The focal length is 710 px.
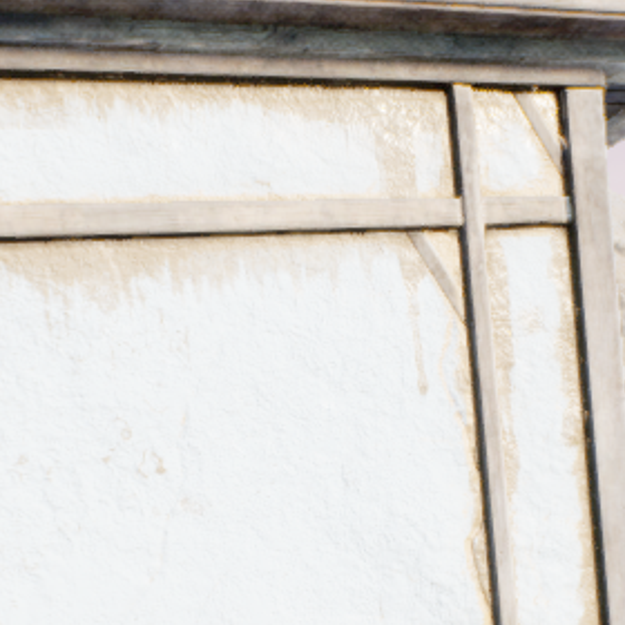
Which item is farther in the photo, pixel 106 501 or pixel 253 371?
pixel 253 371

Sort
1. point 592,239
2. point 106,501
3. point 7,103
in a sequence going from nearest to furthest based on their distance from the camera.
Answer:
point 106,501
point 7,103
point 592,239

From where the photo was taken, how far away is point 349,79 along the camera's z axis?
2.42m

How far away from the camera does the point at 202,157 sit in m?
2.32

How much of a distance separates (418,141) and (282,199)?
1.67 ft

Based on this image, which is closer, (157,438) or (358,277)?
(157,438)

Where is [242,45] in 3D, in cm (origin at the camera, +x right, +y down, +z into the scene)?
(-20, -75, 230)

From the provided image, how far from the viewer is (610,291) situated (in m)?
2.53

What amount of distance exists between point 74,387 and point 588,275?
1737 millimetres

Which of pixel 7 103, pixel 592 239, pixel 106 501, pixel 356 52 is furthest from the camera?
pixel 592 239

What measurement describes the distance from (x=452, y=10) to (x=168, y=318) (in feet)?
4.11

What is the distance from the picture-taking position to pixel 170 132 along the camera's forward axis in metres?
2.31

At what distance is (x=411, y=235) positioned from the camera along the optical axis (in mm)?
2435

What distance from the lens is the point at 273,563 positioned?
214cm

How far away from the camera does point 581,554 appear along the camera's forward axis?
2381 mm

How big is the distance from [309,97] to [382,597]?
162cm

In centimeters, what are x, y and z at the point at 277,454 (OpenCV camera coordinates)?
(-11, 45, 220)

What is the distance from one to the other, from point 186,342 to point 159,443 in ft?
1.03

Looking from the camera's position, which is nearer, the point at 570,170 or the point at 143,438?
the point at 143,438

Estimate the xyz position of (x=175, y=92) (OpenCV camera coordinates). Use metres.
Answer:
(-0.41, -0.63, 2.33)

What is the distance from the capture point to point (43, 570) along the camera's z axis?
1988mm

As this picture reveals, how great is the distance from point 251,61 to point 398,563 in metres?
1.63

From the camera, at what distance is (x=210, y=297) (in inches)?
88.4
